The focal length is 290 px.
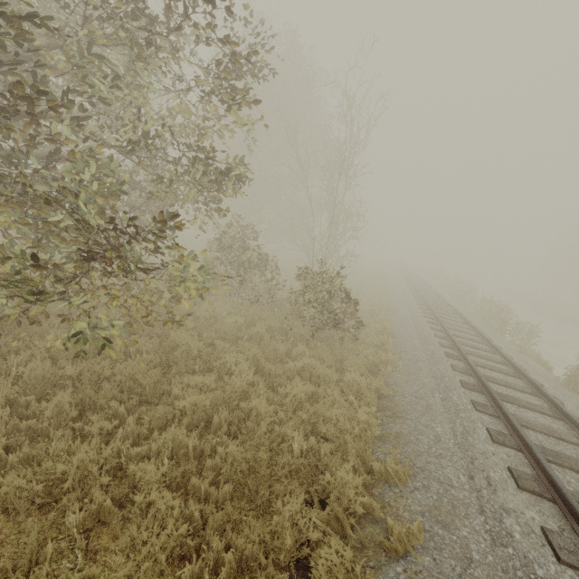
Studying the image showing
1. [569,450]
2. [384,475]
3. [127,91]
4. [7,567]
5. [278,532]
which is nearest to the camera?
[7,567]

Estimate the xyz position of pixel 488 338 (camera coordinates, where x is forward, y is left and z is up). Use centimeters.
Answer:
(1108, -763, -189)

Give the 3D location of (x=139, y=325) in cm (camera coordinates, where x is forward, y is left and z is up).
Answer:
(720, 372, -89)

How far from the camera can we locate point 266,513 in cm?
364

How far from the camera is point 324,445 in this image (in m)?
4.51

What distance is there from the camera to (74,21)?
24.7 feet

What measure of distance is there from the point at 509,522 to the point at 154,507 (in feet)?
13.6

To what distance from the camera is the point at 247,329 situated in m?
8.91

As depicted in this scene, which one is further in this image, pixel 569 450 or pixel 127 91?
pixel 569 450

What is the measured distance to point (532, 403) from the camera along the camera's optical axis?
21.9 ft

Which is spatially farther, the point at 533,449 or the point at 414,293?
the point at 414,293

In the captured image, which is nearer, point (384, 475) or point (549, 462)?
point (384, 475)

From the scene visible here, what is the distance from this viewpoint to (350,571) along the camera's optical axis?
2811 mm

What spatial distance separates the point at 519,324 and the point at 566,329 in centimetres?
1439

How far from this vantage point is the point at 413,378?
7090 millimetres

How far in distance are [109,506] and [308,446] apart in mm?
2677

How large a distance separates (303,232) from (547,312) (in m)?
28.8

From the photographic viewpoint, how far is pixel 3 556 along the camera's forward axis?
249 cm

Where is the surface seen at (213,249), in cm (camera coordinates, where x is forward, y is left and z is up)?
(1088, 287, 151)

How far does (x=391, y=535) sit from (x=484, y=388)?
4.99 m

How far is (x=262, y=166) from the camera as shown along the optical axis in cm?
2145

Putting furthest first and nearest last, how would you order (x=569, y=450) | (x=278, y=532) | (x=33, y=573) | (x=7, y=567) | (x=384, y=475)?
(x=569, y=450) → (x=384, y=475) → (x=278, y=532) → (x=33, y=573) → (x=7, y=567)
